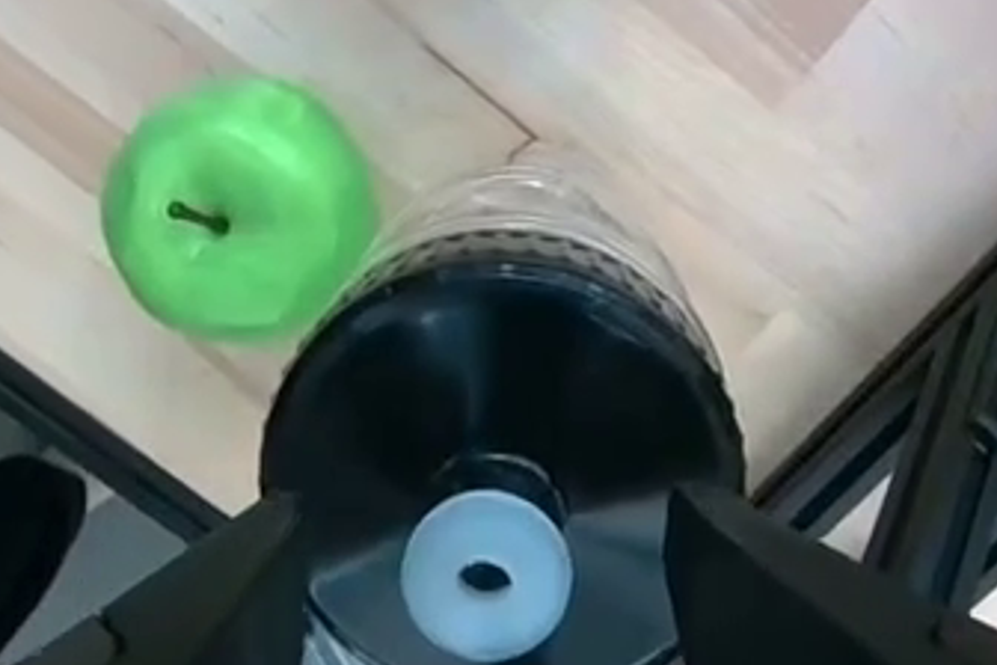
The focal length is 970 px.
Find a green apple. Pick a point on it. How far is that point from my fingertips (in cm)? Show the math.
Where the fingertips would meet: at (510, 542), depth ≈ 10.9 cm
Green apple: at (238, 209), depth ≈ 26.0 cm
Forward = object depth - fingertip depth = 26.0 - 10.9 = 15.1 cm
Right of the fingertips ≈ -5.8 cm
Down from the fingertips ≈ -6.4 cm
Distance = √(forward² + right² + down²) = √(15.1² + (-5.8)² + (-6.4)²) = 17.4 cm
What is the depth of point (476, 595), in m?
0.113
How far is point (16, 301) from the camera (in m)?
0.352
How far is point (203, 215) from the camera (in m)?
0.262
